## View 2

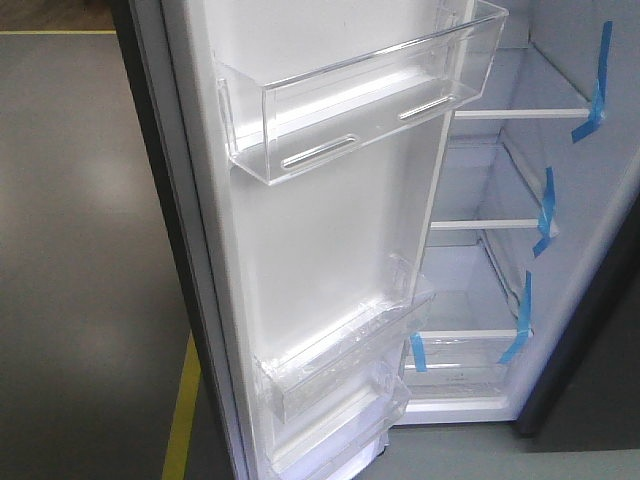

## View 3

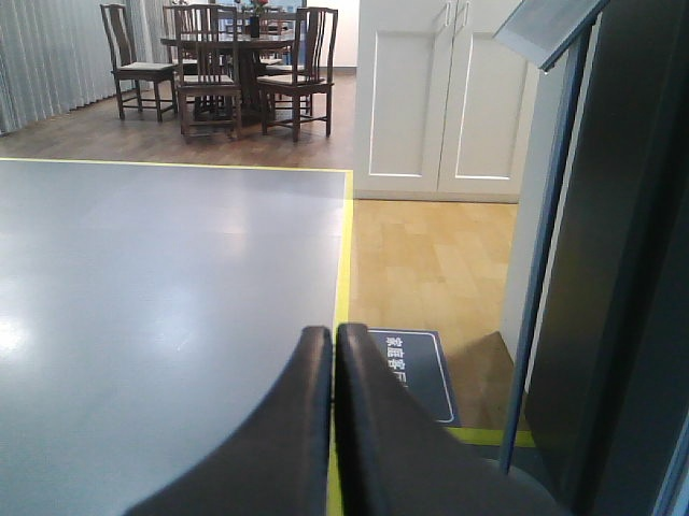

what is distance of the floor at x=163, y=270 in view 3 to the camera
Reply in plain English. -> I'd say 216 centimetres.
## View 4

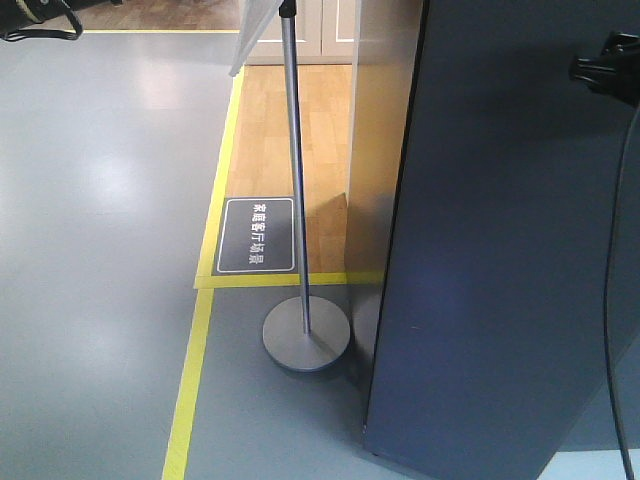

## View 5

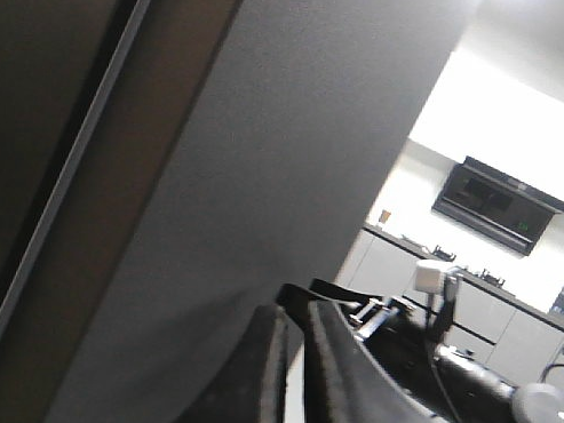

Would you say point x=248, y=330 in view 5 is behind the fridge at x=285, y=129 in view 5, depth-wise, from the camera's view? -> No
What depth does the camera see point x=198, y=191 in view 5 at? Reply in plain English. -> Maybe 45 centimetres.
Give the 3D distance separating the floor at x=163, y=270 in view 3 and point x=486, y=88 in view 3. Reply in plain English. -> It's about 185 centimetres.
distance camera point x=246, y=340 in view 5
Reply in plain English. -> 10 centimetres or so.
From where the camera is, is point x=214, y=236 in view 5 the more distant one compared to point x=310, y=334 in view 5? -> Yes
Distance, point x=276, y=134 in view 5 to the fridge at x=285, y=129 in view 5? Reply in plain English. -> About 2 centimetres.
